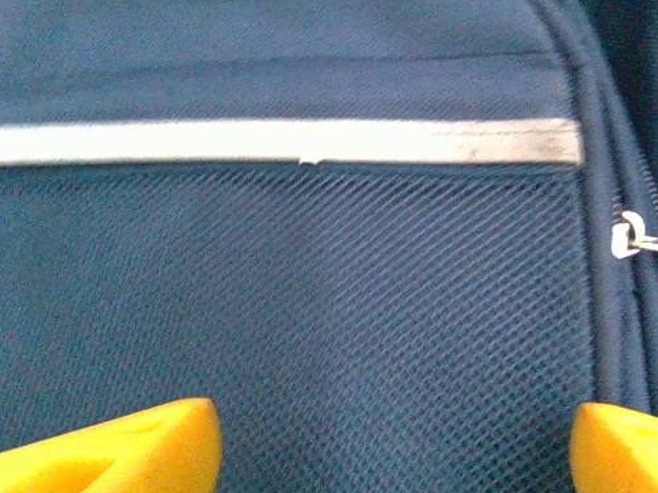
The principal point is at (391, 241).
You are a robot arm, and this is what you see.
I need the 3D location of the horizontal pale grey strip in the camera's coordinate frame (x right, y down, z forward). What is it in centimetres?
(-2.5, -2.4, 12.2)
